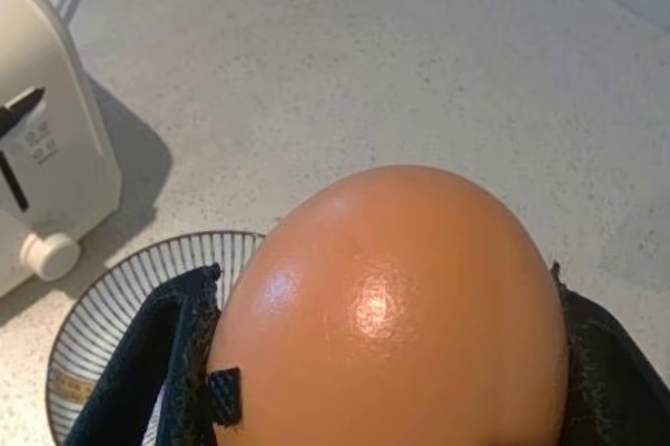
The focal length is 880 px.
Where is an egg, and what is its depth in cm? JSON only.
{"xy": [389, 350], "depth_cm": 9.6}
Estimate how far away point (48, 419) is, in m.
0.46
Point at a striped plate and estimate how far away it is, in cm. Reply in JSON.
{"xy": [103, 312], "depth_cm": 49.7}
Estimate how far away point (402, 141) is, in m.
0.58
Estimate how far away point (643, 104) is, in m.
0.60
